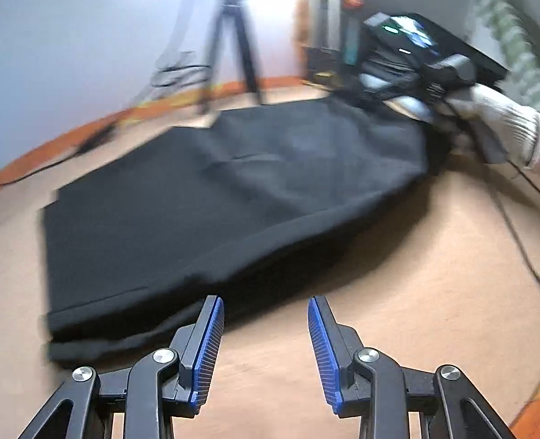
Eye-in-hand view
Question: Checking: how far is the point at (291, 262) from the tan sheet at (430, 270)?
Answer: 11 centimetres

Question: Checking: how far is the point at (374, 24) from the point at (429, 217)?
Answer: 22 centimetres

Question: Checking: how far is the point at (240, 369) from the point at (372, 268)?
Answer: 12 centimetres

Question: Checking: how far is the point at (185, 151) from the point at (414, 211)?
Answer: 25 centimetres

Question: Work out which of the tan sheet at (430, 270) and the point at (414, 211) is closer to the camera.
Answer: the tan sheet at (430, 270)

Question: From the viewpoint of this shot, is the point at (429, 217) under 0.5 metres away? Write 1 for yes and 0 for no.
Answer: 1

